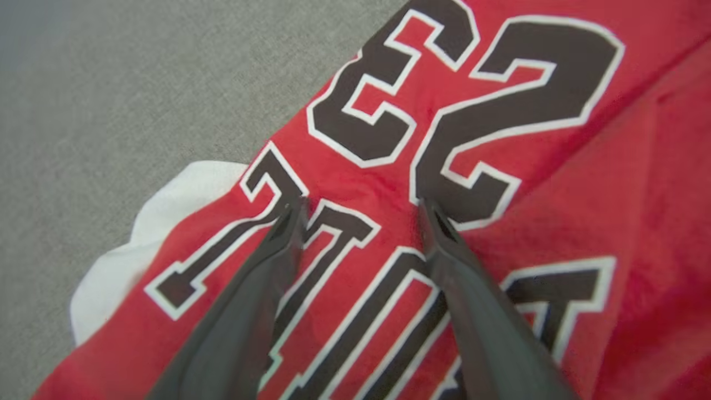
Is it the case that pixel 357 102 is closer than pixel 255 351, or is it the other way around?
pixel 255 351

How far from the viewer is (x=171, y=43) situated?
0.141m

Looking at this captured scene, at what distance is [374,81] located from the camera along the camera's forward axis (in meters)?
0.109

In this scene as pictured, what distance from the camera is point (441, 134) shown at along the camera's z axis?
0.335 ft

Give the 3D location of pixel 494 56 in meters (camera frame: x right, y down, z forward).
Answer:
(0.053, -0.052, 0.102)

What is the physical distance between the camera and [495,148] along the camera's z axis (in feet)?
0.304

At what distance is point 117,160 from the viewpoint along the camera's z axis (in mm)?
129

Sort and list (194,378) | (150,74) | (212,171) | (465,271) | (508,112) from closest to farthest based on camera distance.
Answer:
(194,378), (465,271), (508,112), (212,171), (150,74)

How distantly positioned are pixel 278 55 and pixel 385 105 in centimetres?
6.1

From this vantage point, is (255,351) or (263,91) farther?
(263,91)

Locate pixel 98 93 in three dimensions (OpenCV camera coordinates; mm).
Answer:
(-140, -53, 142)

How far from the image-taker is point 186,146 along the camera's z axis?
4.92 inches

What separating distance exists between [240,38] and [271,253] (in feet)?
0.381

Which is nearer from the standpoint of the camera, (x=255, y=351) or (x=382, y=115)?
(x=255, y=351)

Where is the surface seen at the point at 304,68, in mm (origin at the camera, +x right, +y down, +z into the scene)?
(-23, -57, 125)

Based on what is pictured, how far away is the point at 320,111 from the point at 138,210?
95 millimetres

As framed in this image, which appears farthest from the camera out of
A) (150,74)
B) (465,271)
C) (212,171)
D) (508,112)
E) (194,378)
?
(150,74)

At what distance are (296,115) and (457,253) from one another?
0.267 ft

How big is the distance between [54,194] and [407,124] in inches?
7.01

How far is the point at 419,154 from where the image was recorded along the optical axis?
0.339 ft

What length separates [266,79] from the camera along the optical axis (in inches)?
4.99

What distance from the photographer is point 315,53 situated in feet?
0.414

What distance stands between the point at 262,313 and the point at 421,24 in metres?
0.120
